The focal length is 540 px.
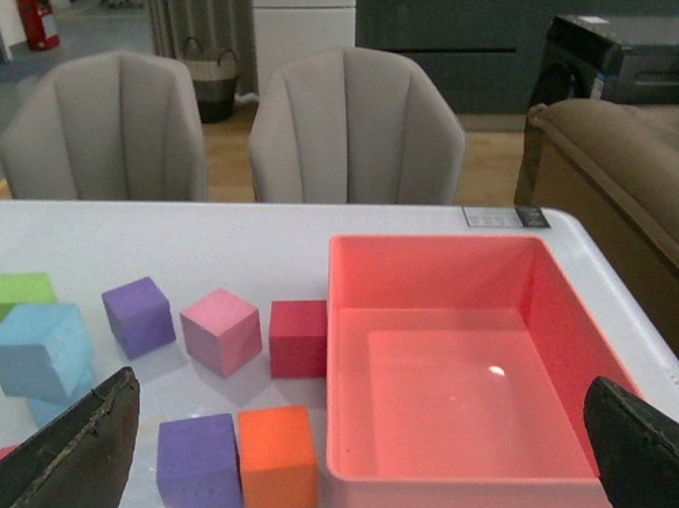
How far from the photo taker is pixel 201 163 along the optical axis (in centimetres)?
116.3

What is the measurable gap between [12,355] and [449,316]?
465 mm

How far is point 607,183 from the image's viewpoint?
1.30 meters

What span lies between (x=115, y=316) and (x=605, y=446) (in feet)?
1.83

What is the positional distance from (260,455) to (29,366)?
0.713 ft

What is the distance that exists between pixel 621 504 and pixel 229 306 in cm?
51.6

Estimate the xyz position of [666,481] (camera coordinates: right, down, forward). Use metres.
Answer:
(0.048, 0.034, 0.080)

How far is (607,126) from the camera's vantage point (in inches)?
55.94

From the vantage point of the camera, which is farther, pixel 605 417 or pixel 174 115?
pixel 174 115

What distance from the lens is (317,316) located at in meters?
0.57

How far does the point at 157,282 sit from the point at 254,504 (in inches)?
15.12

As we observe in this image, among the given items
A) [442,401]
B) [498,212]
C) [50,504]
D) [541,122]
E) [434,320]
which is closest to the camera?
[50,504]

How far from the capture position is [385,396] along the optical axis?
54.7 cm

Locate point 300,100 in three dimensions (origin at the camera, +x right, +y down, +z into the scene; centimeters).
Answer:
(-8.4, -32.5, 115.3)

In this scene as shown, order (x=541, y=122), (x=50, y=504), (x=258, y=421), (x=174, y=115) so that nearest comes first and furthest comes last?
(x=50, y=504) → (x=258, y=421) → (x=174, y=115) → (x=541, y=122)

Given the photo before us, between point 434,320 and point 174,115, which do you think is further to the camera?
point 174,115

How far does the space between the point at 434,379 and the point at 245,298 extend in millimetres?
265

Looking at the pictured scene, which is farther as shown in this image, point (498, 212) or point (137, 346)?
point (498, 212)

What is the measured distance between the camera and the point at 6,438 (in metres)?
0.49

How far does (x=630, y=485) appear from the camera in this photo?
87mm

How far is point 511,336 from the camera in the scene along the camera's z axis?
63.3cm

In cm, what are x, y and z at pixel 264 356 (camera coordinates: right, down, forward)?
(-8.4, 11.5, 59.9)

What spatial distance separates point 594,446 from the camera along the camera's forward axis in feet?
0.32
